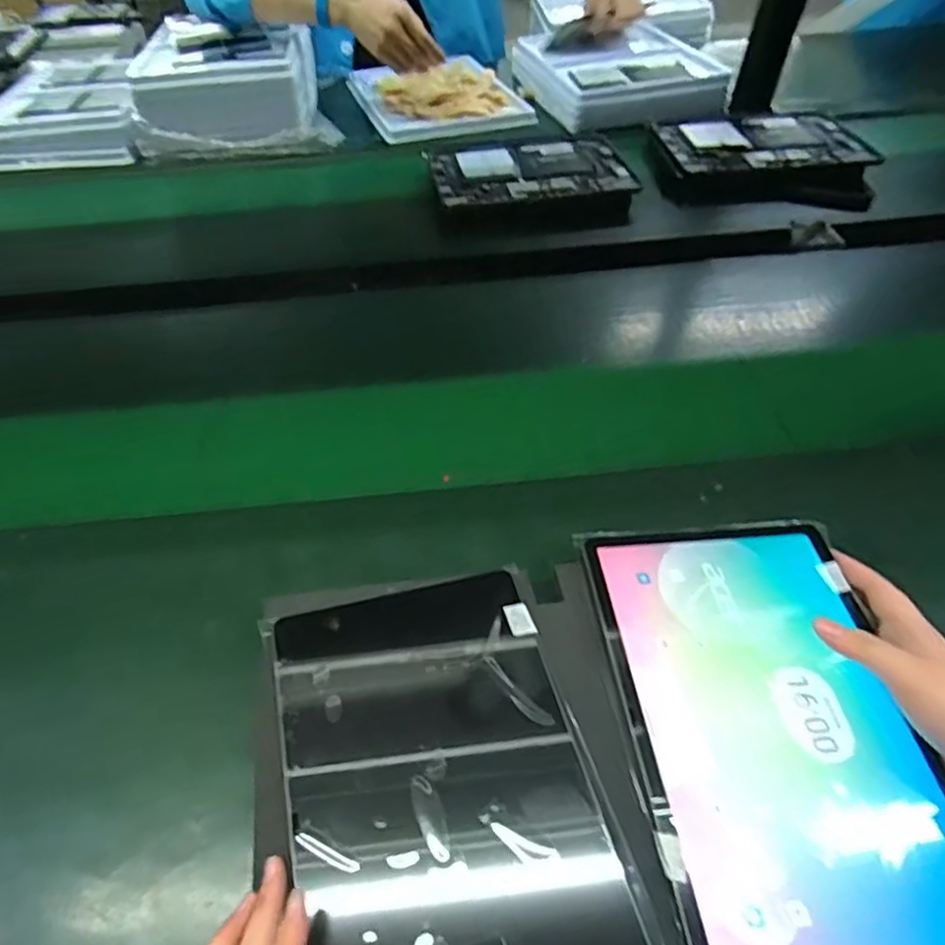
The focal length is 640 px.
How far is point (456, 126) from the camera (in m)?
1.063
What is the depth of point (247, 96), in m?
0.988
